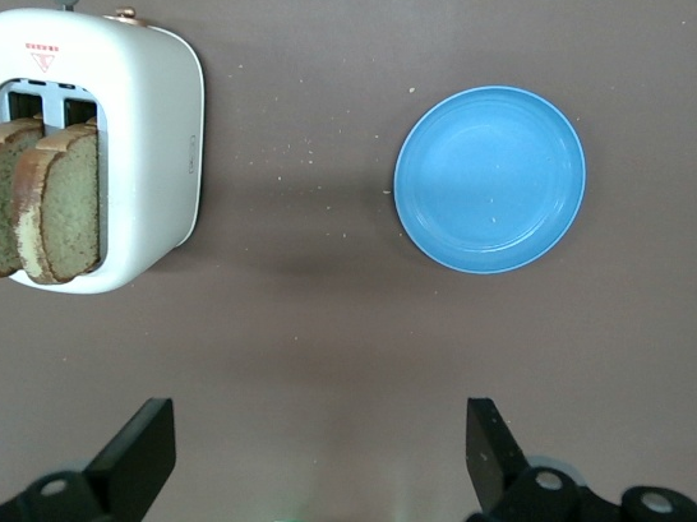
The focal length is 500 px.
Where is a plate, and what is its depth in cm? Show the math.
Location: (490, 170)
Endpoints: (402, 223), (576, 136)
Span in pixels = sqrt((576 - 402)^2 + (223 - 136)^2) = 195 px
Real span ≈ 20.0 cm
Depth = focal length * real span / span in pixels = 500 * 20.0 / 195 = 51.3 cm
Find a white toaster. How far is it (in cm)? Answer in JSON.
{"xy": [75, 68], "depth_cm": 35.8}
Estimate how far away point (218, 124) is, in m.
0.527
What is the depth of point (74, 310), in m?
0.589
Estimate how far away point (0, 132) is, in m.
0.339
